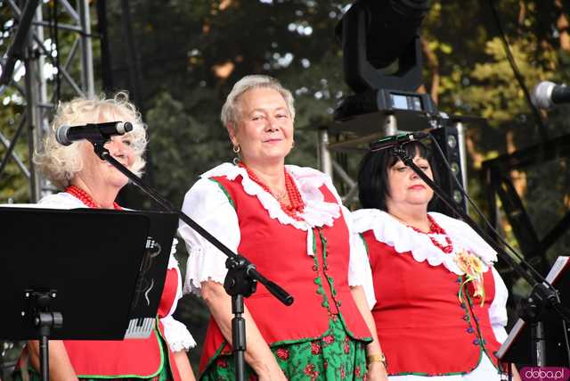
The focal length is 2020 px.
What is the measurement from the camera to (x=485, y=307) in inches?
313

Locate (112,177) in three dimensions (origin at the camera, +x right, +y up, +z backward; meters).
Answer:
(-0.55, 0.04, -6.49)

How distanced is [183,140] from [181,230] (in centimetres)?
1439

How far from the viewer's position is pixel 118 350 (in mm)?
6054

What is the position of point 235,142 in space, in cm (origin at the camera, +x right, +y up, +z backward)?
(-17, 17, -715)

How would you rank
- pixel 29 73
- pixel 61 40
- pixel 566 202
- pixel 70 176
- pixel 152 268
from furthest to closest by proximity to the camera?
pixel 61 40
pixel 566 202
pixel 29 73
pixel 70 176
pixel 152 268

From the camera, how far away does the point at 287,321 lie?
6463mm

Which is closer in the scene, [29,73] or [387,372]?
[387,372]

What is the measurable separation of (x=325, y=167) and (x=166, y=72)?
10.2m

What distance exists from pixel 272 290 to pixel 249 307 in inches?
41.8

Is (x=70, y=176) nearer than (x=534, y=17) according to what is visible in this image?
Yes

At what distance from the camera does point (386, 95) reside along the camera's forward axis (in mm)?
10070

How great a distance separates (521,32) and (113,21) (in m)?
5.12

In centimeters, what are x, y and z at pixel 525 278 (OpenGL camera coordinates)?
(73, -27, -613)

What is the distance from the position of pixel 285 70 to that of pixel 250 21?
0.70 m

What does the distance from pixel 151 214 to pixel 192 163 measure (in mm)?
15540

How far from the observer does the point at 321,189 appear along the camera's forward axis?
7.18m

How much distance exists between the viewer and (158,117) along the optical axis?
69.0ft

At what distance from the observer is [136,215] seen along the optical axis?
517 cm

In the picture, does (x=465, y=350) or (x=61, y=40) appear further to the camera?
(x=61, y=40)

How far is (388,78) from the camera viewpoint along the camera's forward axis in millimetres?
10415

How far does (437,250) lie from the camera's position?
7.70 meters

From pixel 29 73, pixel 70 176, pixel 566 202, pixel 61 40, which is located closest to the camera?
pixel 70 176
